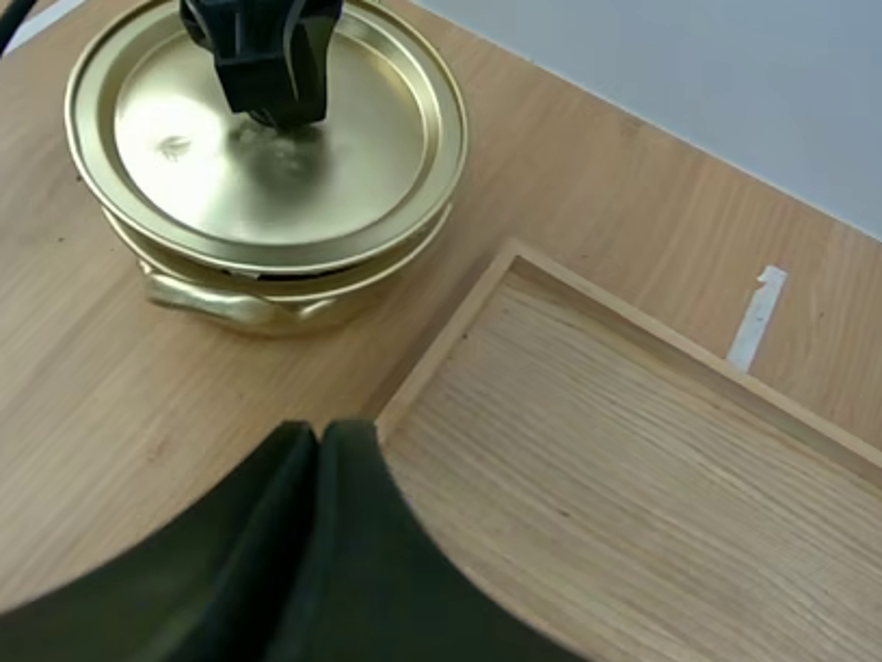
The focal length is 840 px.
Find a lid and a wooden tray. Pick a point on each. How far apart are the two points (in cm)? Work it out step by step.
Lid: pixel (247, 197), depth ~ 34.7 cm
Wooden tray: pixel (766, 578), depth ~ 35.6 cm
Difference in the image plane ~ 27.3 cm
Depth difference = 35.6 - 34.7 = 0.9 cm
Straight-line distance = sqrt(difference in the image plane**2 + depth difference**2) = sqrt(27.3**2 + 0.9**2) = 27.3 cm
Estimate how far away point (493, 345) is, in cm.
40.8
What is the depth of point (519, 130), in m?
0.505
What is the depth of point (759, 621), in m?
0.346
